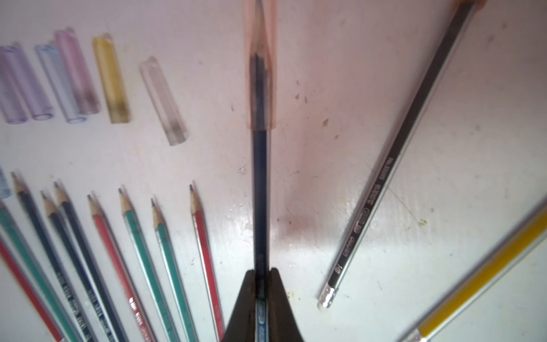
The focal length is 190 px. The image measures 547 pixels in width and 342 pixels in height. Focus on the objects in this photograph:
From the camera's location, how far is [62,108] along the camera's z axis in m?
0.139

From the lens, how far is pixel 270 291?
0.077 metres

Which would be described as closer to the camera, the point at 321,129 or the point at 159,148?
the point at 321,129

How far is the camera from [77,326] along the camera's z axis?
0.629ft

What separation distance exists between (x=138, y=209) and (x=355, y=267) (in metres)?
0.159

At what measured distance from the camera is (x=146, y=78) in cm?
12.2

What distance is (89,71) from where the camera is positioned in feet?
0.424

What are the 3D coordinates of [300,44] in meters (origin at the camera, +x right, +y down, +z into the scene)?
(0.019, -0.063, 0.102)

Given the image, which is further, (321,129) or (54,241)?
(54,241)

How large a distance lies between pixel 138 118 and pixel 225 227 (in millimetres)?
91

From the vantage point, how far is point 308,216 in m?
0.121

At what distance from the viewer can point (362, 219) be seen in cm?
11.3

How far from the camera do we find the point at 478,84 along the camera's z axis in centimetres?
9.1

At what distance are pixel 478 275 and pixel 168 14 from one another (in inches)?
8.92

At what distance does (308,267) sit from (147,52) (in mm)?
164

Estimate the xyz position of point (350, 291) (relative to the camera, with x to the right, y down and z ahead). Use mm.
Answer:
(56, 74, 125)

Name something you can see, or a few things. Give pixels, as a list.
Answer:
- blue pencil (259,193)

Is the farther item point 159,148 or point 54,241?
point 54,241
